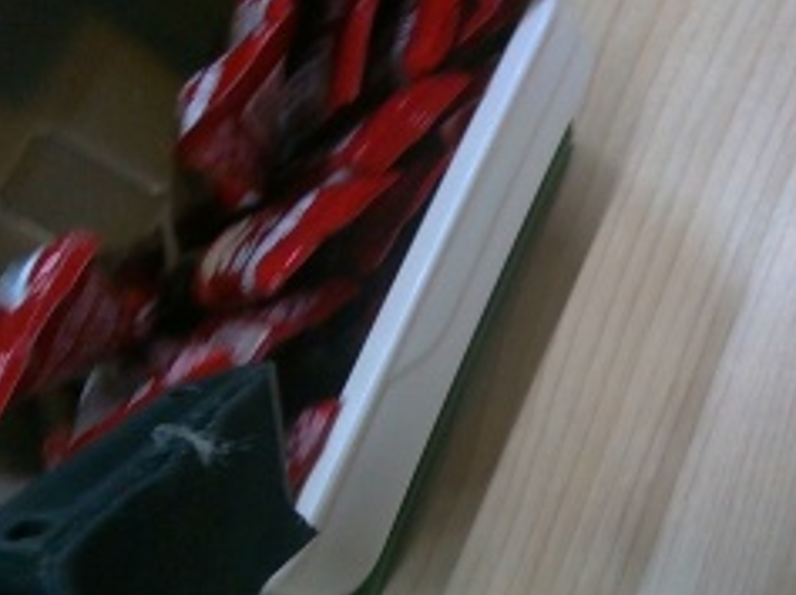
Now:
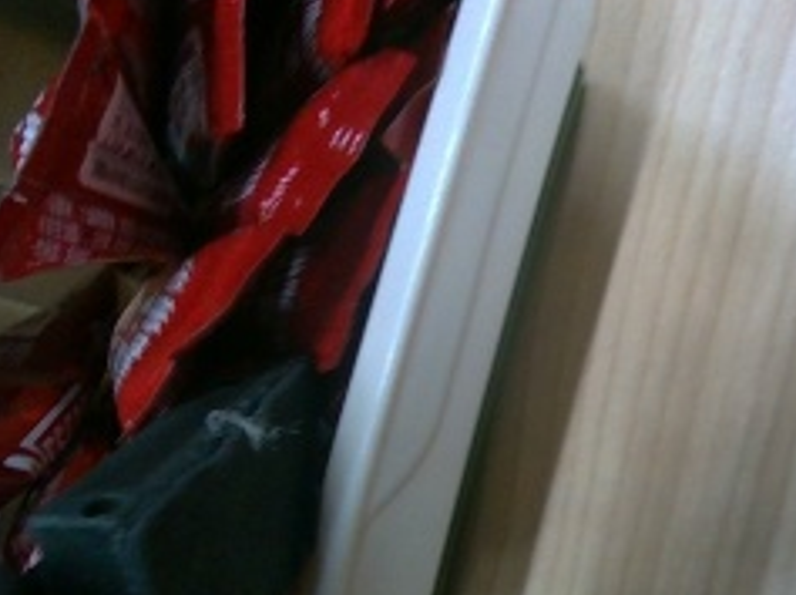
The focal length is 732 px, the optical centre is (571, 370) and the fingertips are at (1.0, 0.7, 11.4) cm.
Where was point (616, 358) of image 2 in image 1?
[573, 343]
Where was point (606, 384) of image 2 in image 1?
[562, 362]
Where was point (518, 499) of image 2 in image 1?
[479, 448]
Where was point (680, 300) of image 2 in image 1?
[627, 304]
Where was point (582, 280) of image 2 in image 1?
[553, 285]
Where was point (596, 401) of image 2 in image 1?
[553, 374]
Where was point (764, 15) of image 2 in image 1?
[711, 109]
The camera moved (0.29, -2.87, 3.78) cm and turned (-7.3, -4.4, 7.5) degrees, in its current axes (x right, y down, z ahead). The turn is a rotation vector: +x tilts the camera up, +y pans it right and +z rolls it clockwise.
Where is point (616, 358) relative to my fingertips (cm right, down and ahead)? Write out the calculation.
Same point in image 1: (573, 343)
Lens distortion: small
Without the rotation = (573, 343) rotated by (7.3, 4.4, -7.5) degrees = (620, 245)
Disparity in y = 245 − 358 = -113 px
Pixels from centre = 245 − 370 = -125 px
Depth = (focal length × move down − pixels from centre × move ahead) / disparity = (732 × (-2.87) − (-125) × 3.78) / (-113) = (-2100.84 − (-472.5)) / (-113) = -1628.34 / (-113) = 14.4 cm
Right of the camera = (x − centre x) × depth / focal length = (616 − 571) × 14.4 / 732 = 0.9 cm
Down from the camera = (y − centre y) × depth / focal length = (358 − 370) × 14.4 / 732 = -0.2 cm
From the fingertips = (right, down, depth) − fingertips = (0.9, -0.2, 14.4) − (1.0, 0.7, 11.4) = (-0.1, -0.9, 3.0) cm
Between the fingers? no
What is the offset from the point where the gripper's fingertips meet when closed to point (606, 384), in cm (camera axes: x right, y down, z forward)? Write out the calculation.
Same point in image 1: (562, 362)
Lens distortion: small
Without the rotation = (562, 362) rotated by (7.3, 4.4, -7.5) degrees = (611, 266)
Disparity in y = 266 − 384 = -118 px
Pixels from centre = 266 − 370 = -104 px
Depth = (focal length × move down − pixels from centre × move ahead) / disparity = (732 × (-2.87) − (-104) × 3.78) / (-118) = (-2100.84 − (-393.12)) / (-118) = -1707.72 / (-118) = 14.5 cm
Right of the camera = (x − centre x) × depth / focal length = (606 − 571) × 14.5 / 732 = 0.7 cm
Down from the camera = (y − centre y) × depth / focal length = (384 − 370) × 14.5 / 732 = 0.3 cm
From the fingertips = (right, down, depth) − fingertips = (0.7, 0.3, 14.5) − (1.0, 0.7, 11.4) = (-0.3, -0.4, 3.1) cm
Between the fingers? no
